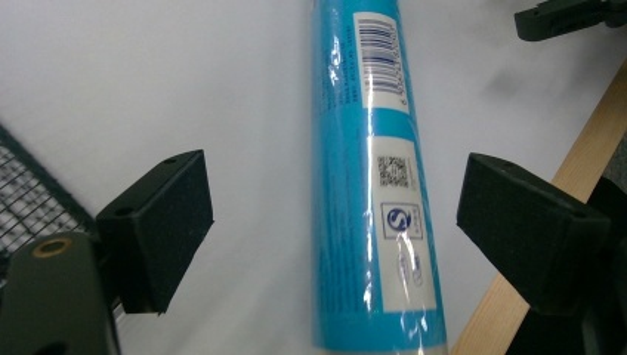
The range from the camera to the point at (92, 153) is 7.9 inches.
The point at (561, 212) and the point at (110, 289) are 3.8 inches apart.
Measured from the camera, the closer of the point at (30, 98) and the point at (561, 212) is the point at (561, 212).
